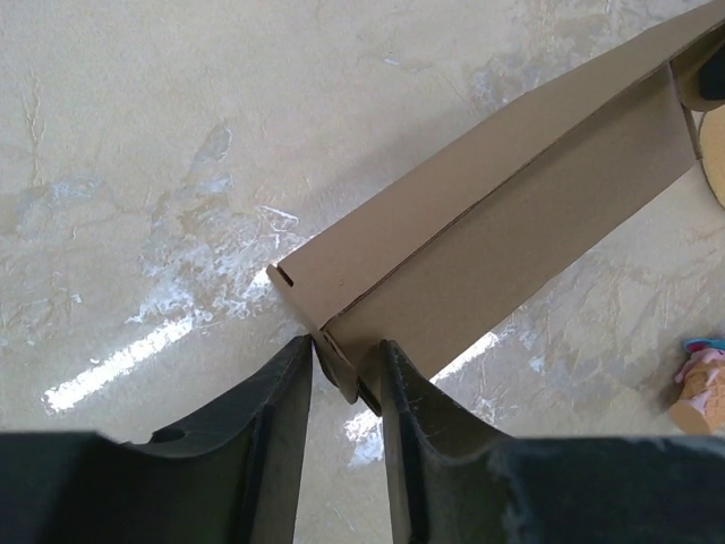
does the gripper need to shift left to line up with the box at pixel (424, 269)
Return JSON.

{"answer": false}

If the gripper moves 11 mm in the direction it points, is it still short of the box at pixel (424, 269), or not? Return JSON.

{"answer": true}

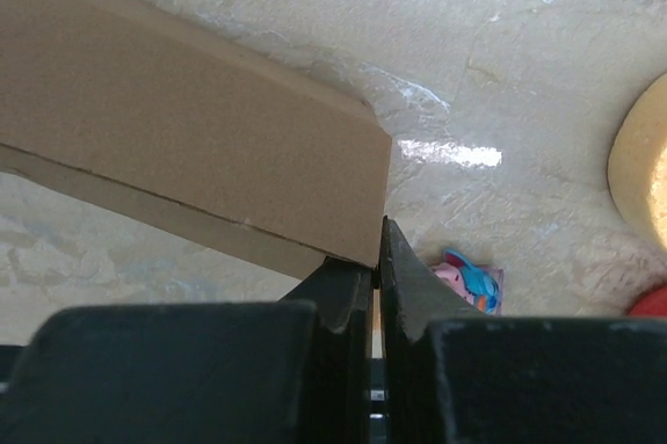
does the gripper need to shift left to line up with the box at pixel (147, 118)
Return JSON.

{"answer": true}

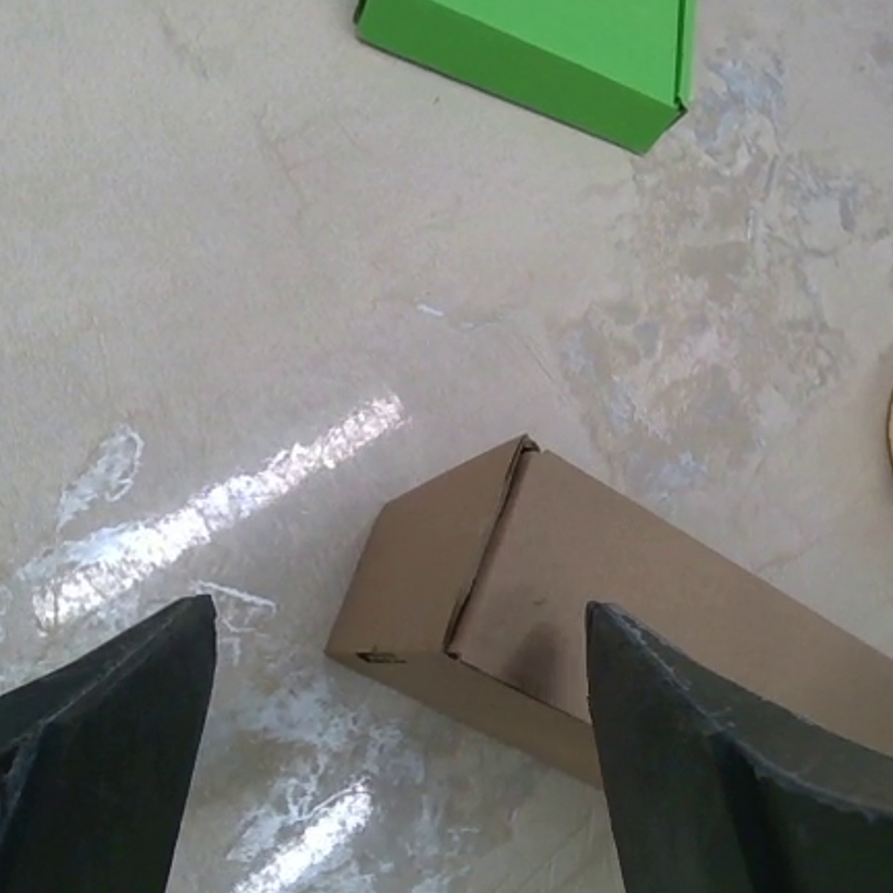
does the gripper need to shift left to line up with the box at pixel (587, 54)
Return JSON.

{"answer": false}

